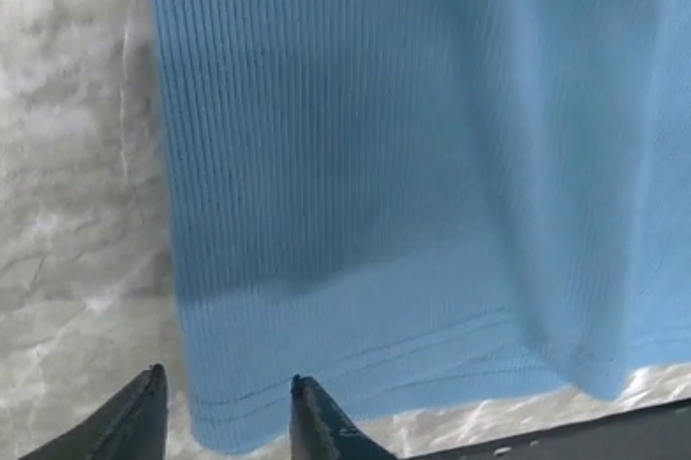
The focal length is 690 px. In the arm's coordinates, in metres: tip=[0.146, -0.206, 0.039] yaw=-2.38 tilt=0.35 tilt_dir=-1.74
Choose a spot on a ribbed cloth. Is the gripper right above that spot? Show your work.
Ribbed cloth: at (494, 124)
Spot straight below the gripper: (200, 308)
Gap right in the image ≈ 0.068 m
Gap up in the image ≈ 0.043 m
Image right, in the arm's axes = (cos(yaw), sin(yaw)) = (cos(-2.38), sin(-2.38)) = (-0.724, -0.690)
Image up, in the arm's axes = (-sin(yaw), cos(yaw)) = (0.690, -0.724)
Move = gap right × image right + gap up × image up = 0.068 × (-0.724, -0.690) + 0.043 × (0.690, -0.724) = (-0.020, -0.078) m
Target = tip + move = (0.146, -0.206) + (-0.020, -0.078) = (0.126, -0.284) m
Length of the move = √((-0.020)² + (-0.078)²) = 0.081 m
Lined up (within 0.02 m)? 0.081 ≥ 0.02, so no
